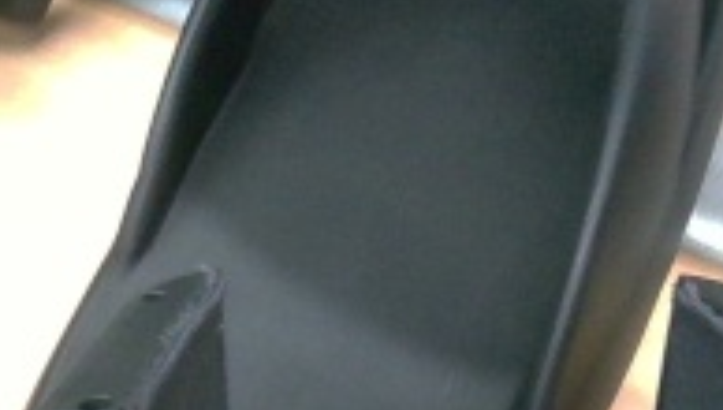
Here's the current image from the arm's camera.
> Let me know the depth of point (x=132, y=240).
179 mm
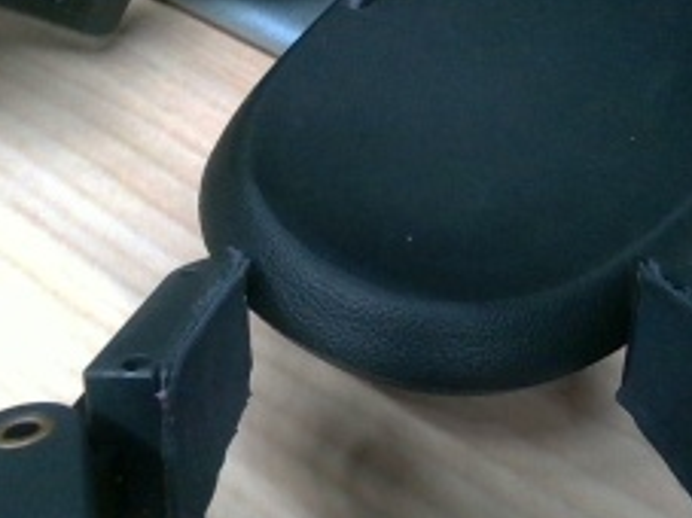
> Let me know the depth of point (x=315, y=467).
125 mm
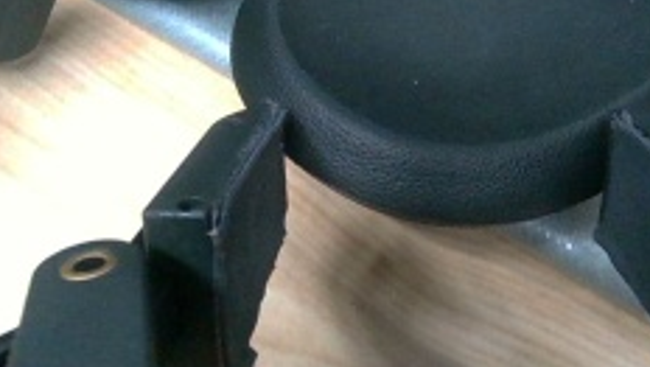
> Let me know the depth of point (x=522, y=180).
85 mm
